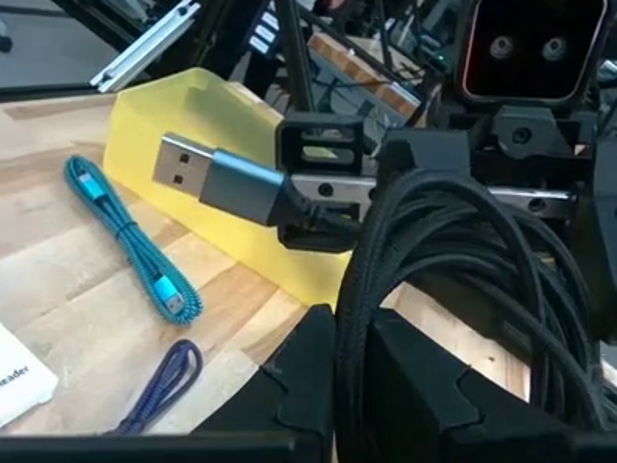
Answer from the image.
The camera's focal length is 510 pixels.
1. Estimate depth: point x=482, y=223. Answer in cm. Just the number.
12.2
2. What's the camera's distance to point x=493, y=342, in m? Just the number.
0.572
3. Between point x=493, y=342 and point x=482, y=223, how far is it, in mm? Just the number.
497
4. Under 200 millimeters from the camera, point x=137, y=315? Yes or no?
No
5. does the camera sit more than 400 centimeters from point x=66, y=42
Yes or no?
No
